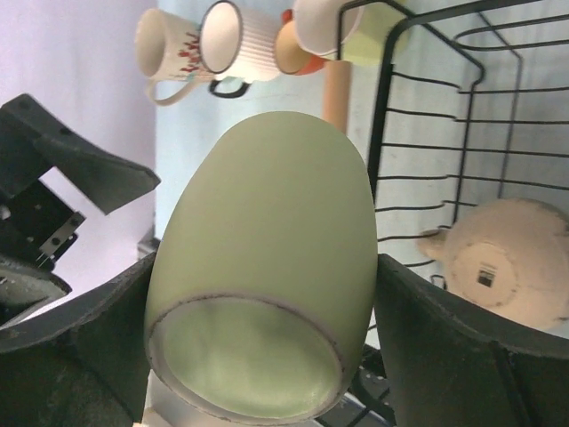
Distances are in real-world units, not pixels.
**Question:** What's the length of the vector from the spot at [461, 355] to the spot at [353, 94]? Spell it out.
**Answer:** forty-four centimetres

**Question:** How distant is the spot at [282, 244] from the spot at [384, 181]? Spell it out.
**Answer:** thirty-eight centimetres

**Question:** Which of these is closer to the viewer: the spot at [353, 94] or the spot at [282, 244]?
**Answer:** the spot at [282, 244]

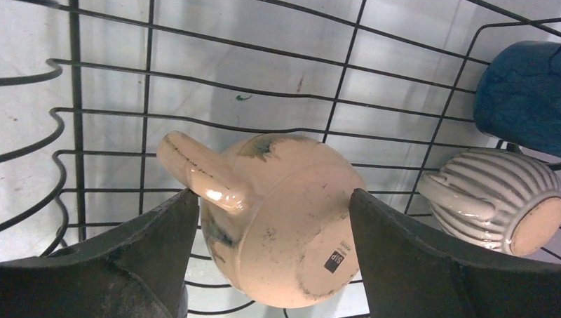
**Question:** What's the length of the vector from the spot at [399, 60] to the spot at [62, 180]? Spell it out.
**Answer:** twenty-eight centimetres

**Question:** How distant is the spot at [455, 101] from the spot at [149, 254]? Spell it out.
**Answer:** thirty-one centimetres

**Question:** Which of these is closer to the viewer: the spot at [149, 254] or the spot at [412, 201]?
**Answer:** the spot at [149, 254]

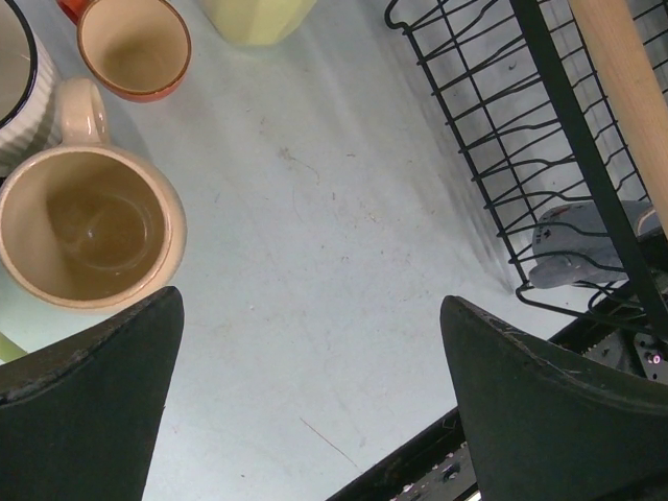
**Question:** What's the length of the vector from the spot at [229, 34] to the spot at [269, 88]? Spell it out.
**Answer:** five centimetres

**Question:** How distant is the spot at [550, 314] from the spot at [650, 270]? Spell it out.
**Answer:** eighteen centimetres

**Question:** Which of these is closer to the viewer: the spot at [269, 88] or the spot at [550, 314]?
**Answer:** the spot at [269, 88]

